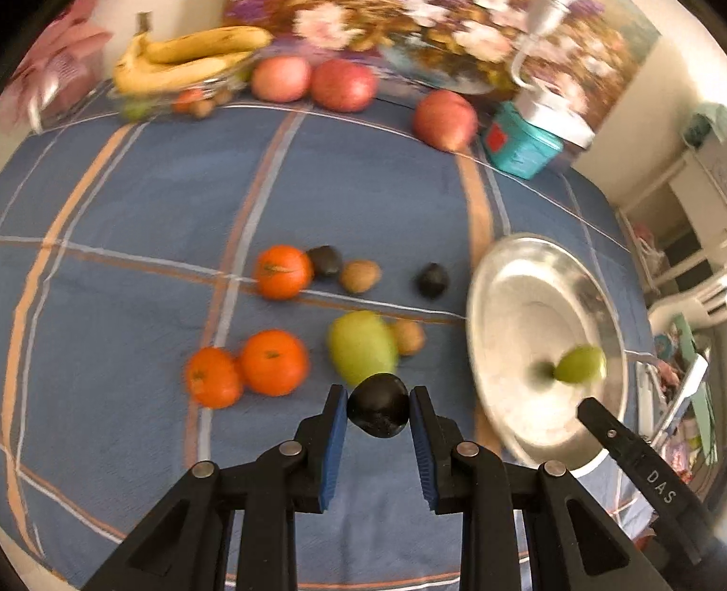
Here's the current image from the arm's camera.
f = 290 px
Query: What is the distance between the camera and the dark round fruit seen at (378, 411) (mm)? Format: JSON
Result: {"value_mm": 112}
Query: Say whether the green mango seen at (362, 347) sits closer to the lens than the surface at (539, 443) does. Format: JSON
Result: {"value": true}
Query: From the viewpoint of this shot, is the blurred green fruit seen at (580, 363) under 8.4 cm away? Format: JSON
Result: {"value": false}
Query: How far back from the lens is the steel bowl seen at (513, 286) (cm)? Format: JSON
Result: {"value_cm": 25.8}
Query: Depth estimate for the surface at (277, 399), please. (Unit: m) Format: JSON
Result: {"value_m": 0.173}
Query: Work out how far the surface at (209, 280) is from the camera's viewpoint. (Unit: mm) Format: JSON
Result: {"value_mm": 193}
